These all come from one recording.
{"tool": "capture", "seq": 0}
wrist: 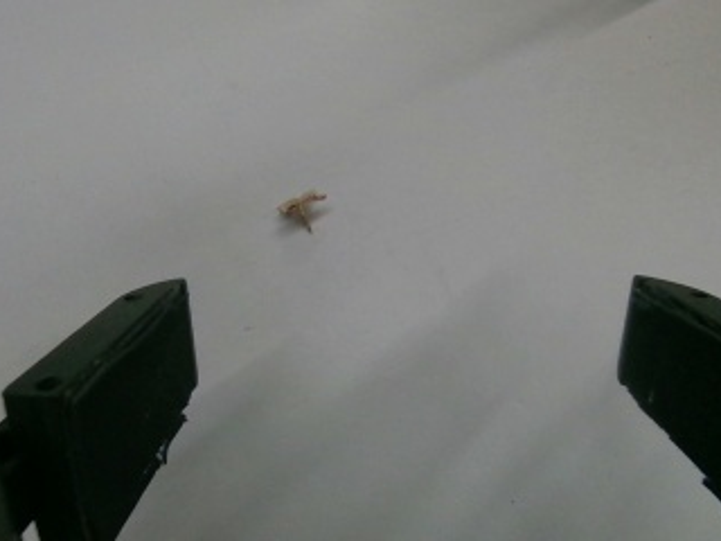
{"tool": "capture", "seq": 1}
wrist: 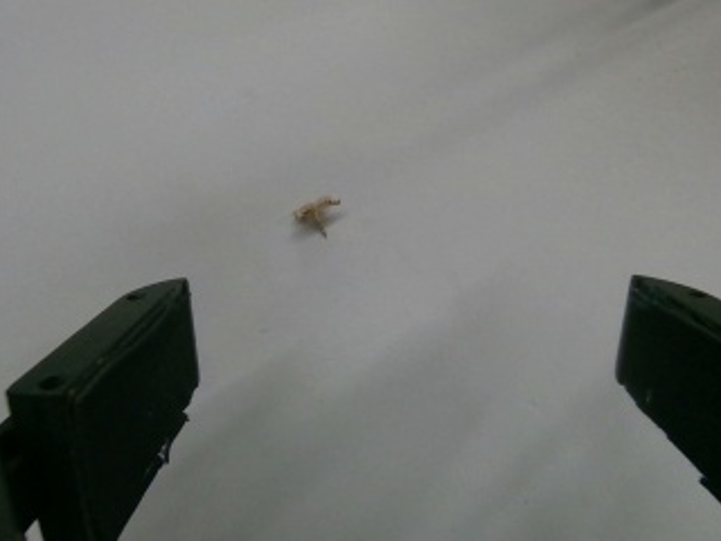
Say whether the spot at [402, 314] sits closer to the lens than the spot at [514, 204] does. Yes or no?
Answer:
yes
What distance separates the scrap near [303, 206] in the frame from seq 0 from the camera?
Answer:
That's 15.2cm.
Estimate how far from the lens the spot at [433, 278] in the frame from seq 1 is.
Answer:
14.5cm.
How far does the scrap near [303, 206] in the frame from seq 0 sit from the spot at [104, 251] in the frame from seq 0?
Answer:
Estimated: 5.9cm.
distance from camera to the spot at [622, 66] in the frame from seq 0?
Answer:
20.1cm.
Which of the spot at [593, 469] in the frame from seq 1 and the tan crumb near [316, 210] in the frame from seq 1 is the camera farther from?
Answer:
the tan crumb near [316, 210] in the frame from seq 1
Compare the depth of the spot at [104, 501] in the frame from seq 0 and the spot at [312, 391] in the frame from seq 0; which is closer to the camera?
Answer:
I'd say the spot at [104, 501] in the frame from seq 0.
